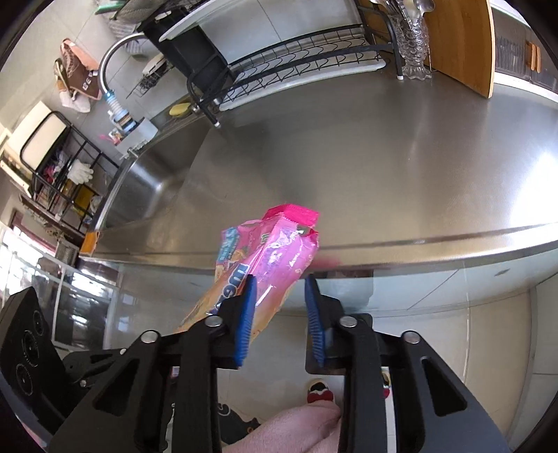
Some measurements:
### So how far is the spot at column 157, row 151 from the spot at column 392, row 361? (in cm)
About 92.2 cm, straight-line.

### The spot at column 406, row 198 — depth? (in cm)
Maybe 18.7 cm.

### What's the z-distance of the spot at column 128, row 157 from the camera? (in cm)
About 76.4 cm from the camera.

